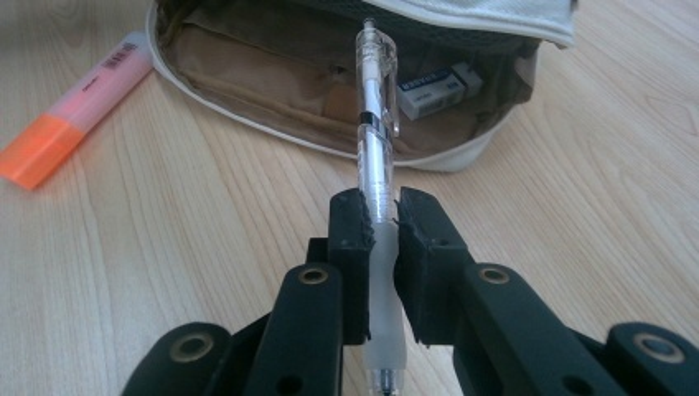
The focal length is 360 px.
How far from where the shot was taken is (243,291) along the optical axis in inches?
6.29

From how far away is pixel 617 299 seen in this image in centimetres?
14.9

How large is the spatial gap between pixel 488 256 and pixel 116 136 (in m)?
0.213

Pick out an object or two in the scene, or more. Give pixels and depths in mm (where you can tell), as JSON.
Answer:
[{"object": "clear pen", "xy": [376, 141]}, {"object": "white eraser", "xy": [439, 88], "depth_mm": 183}]

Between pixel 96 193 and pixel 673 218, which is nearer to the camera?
pixel 673 218

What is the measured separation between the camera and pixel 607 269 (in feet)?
0.508

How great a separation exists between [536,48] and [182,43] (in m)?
0.203

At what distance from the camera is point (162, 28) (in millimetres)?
221

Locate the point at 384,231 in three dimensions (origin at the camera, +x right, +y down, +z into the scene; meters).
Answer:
(0.010, 0.009, 0.095)

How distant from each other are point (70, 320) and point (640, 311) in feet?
0.801

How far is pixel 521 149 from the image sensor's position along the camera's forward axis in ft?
0.612

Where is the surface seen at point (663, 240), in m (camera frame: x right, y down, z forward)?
(0.141, 0.019, 0.160)

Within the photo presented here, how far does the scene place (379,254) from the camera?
93 mm

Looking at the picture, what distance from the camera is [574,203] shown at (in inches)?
6.71

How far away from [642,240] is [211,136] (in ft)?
0.724

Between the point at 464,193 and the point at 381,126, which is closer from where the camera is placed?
the point at 381,126

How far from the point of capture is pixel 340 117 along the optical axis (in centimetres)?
19.1

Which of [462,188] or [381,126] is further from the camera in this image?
[462,188]
